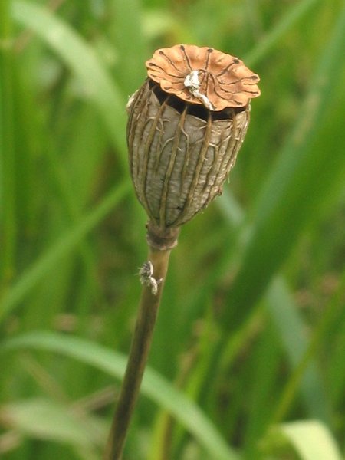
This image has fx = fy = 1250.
Give the depth of the brown dried cap relative to the camera. Measure in centimeters. A rough figure will do.
=> 15
The plant stem @ 138,354 is less than 11 centimeters from camera, true? Reply YES or NO.
=> NO
From where this photo was taken, how far away is the spot at pixel 182,159 in centimeters? A rough figure will do.
=> 15
What's the distance to the spot at pixel 186,93 from the camera position in centimeters? A rough figure will do.
=> 14
